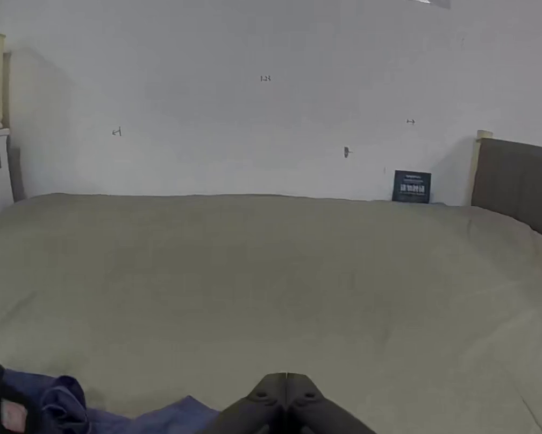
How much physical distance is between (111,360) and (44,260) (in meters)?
0.40

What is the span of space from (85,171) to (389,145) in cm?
134.9

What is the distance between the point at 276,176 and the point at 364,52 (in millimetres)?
627

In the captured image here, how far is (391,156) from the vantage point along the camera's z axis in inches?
47.25

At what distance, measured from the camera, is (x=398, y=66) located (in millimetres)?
1092

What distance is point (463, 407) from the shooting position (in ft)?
0.82

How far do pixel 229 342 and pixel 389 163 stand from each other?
107.6 centimetres

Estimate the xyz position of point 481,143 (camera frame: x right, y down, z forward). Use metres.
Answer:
(0.888, -0.332, 1.080)

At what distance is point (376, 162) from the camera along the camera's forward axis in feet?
3.97

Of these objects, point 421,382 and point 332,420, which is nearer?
point 332,420

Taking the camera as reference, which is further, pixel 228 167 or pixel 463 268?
pixel 228 167

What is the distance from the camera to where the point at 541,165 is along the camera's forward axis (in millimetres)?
712

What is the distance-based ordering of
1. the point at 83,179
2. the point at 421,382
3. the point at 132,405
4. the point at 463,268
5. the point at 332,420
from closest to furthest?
the point at 332,420 → the point at 132,405 → the point at 421,382 → the point at 463,268 → the point at 83,179

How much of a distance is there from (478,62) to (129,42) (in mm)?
1513

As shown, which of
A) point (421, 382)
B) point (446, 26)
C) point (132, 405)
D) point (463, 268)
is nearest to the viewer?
point (132, 405)

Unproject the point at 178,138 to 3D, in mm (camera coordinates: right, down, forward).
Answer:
(-382, -327, 1205)

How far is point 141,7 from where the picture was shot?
1.04 m

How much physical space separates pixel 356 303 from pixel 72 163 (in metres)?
1.38

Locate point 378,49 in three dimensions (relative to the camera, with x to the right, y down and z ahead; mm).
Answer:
(421, -688, 1077)

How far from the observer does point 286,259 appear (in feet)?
1.98

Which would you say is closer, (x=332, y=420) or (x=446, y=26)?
(x=332, y=420)

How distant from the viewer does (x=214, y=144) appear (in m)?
1.21

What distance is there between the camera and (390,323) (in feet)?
1.33
